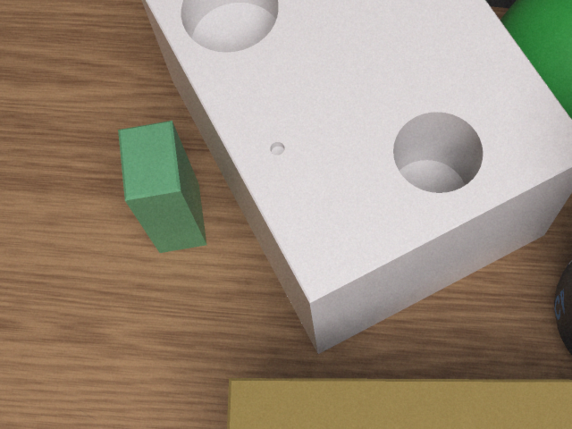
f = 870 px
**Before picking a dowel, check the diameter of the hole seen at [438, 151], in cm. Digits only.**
2.5

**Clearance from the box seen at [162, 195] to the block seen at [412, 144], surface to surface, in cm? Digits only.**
0.9

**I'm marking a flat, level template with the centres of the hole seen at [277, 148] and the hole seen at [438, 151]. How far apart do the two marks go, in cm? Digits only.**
4.6

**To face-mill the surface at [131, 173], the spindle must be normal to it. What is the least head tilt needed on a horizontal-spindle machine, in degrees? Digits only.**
90

